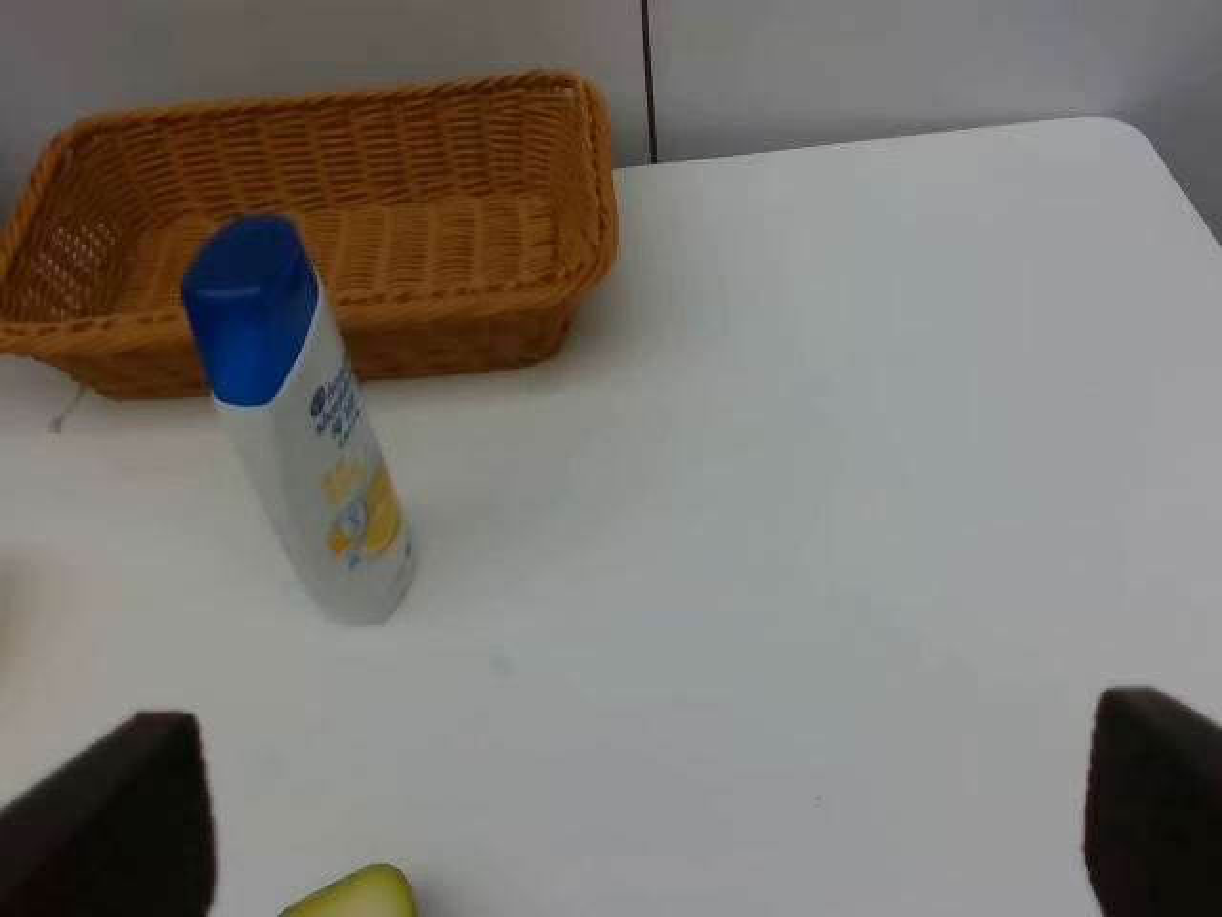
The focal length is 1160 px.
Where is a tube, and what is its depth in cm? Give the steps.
Pixel: (308, 430)
Edge pixels: (235, 446), (359, 403)
Apparent span = √((359 - 235)² + (446 - 403)²) = 131 px
True span ≈ 4.6 cm
Distance = focal length × true span / apparent span = 1160 × 4.6 / 131 = 40.7 cm
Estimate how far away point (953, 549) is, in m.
0.48
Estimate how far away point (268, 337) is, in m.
0.36
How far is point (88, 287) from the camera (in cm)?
61.8
